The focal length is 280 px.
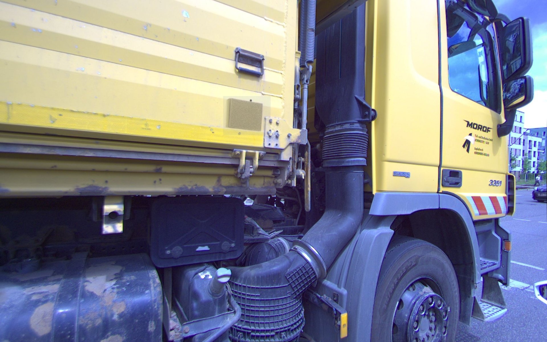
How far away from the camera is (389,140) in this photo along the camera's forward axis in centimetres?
144

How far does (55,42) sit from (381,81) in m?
1.47

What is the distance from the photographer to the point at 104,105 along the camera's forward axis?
1169mm

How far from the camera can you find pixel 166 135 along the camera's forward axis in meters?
1.31

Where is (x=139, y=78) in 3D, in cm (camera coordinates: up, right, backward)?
(40, -60, -124)

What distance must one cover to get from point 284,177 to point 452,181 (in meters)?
1.36

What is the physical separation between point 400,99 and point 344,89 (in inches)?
12.7

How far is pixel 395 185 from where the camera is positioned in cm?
157

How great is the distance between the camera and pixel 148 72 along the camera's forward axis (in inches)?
50.0

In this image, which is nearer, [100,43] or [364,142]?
[100,43]

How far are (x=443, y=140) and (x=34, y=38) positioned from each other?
222cm

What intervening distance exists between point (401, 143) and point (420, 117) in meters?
0.16

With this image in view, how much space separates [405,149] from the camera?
1.73 metres

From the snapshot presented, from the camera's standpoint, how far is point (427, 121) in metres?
1.68

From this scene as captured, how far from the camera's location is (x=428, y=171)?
73.1 inches

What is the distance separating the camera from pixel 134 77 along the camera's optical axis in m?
1.22

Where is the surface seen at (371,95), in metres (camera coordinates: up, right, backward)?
(0.46, 0.59, -1.74)

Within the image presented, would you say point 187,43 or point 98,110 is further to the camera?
point 98,110

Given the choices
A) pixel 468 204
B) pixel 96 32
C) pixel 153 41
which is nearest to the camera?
pixel 153 41

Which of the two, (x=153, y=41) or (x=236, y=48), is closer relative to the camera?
(x=153, y=41)

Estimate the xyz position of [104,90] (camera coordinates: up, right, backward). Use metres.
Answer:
(0.33, -0.71, -1.17)

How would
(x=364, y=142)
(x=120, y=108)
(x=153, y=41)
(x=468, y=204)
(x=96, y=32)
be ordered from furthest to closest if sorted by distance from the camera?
(x=468, y=204) > (x=364, y=142) > (x=120, y=108) > (x=96, y=32) > (x=153, y=41)

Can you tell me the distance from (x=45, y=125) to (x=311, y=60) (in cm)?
104
